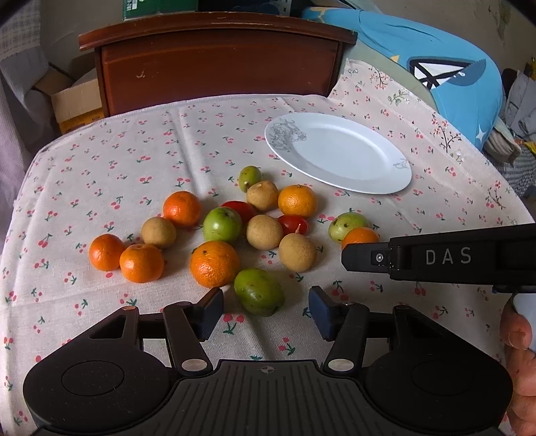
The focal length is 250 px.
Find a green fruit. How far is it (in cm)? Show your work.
Location: (258, 291)
Opposite edges: (241, 270), (274, 312)
Apparent span = √((274 − 241)² + (312 − 270)²) = 53 px
True span ≈ 3.4 cm
Distance from the camera = focal length × true span / apparent span = 250 × 3.4 / 53 = 16.0 cm
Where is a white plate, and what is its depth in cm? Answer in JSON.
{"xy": [338, 151], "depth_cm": 31.5}
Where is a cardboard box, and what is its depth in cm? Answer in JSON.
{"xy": [75, 100], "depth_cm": 34.6}
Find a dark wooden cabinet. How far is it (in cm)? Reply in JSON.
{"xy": [218, 63], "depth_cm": 34.3}
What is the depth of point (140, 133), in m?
0.303
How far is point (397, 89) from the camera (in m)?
0.327
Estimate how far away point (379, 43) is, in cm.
32.1
